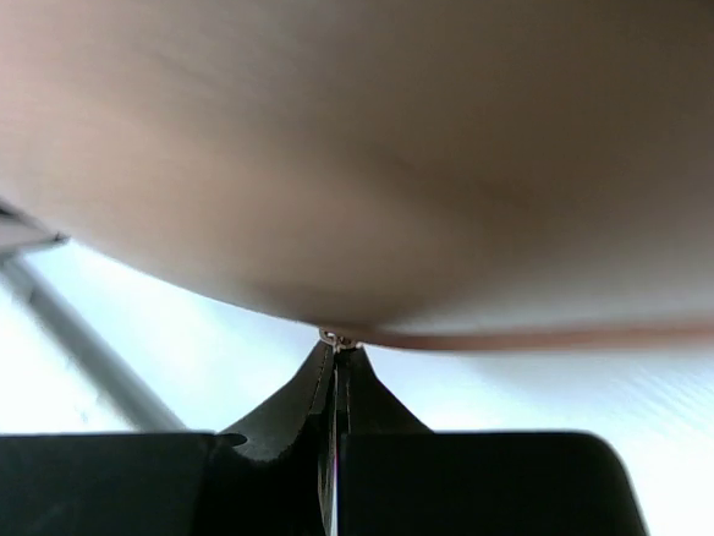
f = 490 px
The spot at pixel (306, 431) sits 8 cm from the camera.
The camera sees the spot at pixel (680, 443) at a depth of 20 cm.
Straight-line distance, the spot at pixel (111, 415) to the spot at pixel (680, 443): 32 cm.
